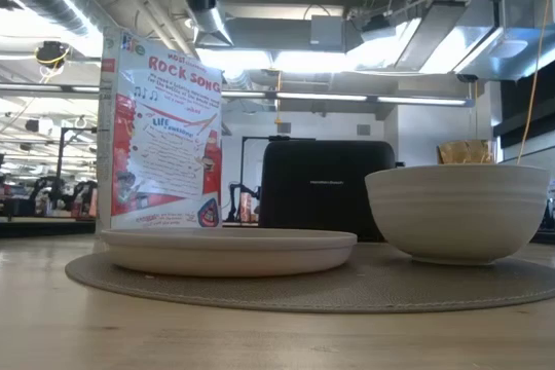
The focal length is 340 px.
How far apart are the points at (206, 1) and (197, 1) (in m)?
0.032
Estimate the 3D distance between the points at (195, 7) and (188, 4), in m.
0.010
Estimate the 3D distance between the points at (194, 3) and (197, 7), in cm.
0.6
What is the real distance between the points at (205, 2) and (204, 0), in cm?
0.3
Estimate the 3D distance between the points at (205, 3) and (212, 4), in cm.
1.8
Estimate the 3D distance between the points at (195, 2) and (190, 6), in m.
0.011
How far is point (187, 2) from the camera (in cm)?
45.0
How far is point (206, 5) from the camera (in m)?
0.468
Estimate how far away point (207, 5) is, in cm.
47.0
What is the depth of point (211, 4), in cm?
48.0
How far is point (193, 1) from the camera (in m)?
0.448
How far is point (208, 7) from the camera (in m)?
0.475
